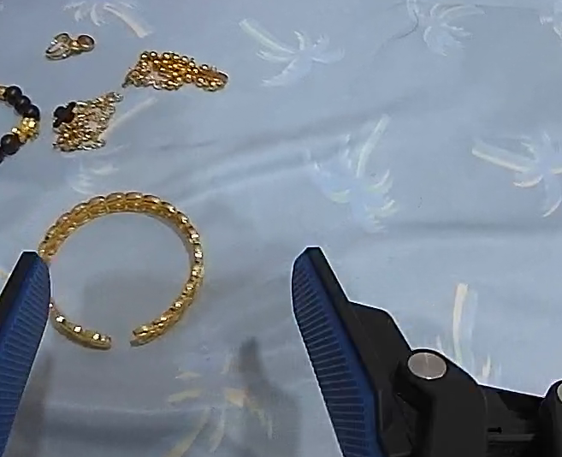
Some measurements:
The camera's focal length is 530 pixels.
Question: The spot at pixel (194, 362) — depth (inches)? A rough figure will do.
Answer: It's 7 inches away.

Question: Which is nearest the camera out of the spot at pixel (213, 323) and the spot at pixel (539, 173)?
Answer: The spot at pixel (213, 323), it seems.

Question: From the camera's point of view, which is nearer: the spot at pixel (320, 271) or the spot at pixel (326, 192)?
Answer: The nearer one is the spot at pixel (320, 271).

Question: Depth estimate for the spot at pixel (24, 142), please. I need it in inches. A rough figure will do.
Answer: Depth: 8 inches.

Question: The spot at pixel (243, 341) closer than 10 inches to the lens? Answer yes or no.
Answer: yes

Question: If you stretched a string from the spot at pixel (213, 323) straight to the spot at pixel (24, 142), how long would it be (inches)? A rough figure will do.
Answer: Around 4 inches.

